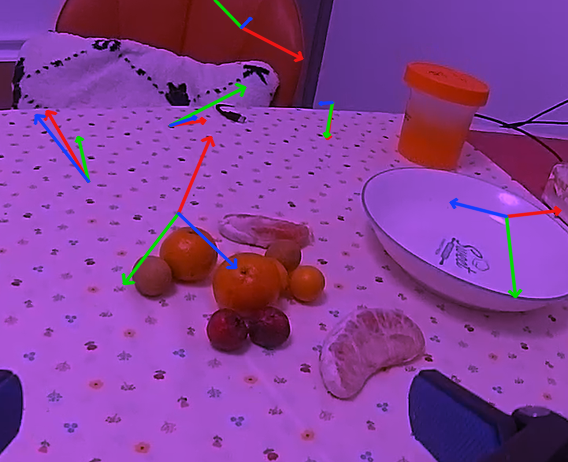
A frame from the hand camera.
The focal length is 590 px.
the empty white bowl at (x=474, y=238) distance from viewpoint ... 53 cm
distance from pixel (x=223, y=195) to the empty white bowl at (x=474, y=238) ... 23 cm
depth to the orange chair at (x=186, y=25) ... 111 cm
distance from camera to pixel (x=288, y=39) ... 105 cm
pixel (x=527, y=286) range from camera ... 47 cm
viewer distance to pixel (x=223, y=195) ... 52 cm
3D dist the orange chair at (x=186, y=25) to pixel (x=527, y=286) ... 88 cm
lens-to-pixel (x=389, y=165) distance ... 65 cm
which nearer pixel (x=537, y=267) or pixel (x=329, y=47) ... pixel (x=537, y=267)
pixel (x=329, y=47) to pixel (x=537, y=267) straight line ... 170 cm
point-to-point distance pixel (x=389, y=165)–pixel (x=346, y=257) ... 21 cm
